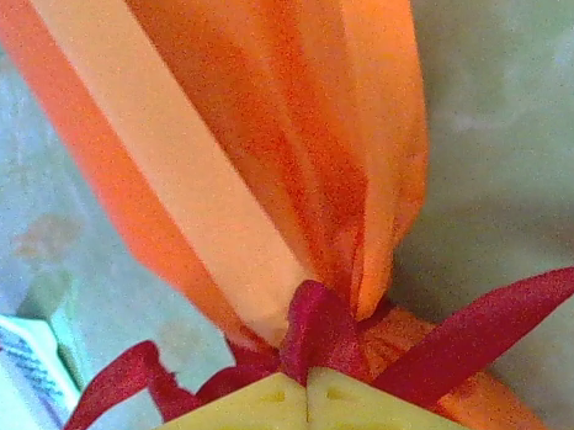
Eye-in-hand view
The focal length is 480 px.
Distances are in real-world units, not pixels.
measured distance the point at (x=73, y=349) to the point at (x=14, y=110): 0.240 m
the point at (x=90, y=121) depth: 0.167 m
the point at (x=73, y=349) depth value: 0.472 m
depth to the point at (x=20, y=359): 0.530 m
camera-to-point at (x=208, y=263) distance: 0.146 m
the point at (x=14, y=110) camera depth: 0.352 m
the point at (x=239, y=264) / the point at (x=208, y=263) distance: 0.012 m
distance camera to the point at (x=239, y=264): 0.139 m
